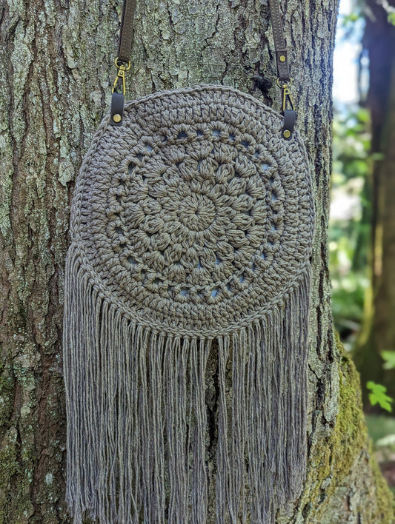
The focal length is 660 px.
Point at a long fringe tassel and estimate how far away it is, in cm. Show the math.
Location: (170, 414)
Edge pixels: (66, 398), (304, 431)
Apparent span = √((304 - 66)² + (431 - 398)²) = 240 px
True span ≈ 26.2 cm
Depth = focal length × true span / apparent span = 660 × 26.2 / 240 = 72.0 cm
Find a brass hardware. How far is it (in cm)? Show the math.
Location: (121, 75)
Edge pixels: (117, 56), (124, 95)
Apparent span = √((124 - 117)² + (95 - 56)²) = 40 px
True span ≈ 4.2 cm
Depth = focal length × true span / apparent span = 660 × 4.2 / 40 = 69.3 cm
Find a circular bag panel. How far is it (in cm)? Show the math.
Location: (194, 210)
Edge pixels: (190, 332), (201, 88)
Apparent span = √((201 - 190)² + (332 - 88)²) = 244 px
True span ≈ 26.1 cm
Depth = focal length × true span / apparent span = 660 × 26.1 / 244 = 70.6 cm
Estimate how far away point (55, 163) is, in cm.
71.7
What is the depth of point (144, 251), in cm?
69.0
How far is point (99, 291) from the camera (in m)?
0.689
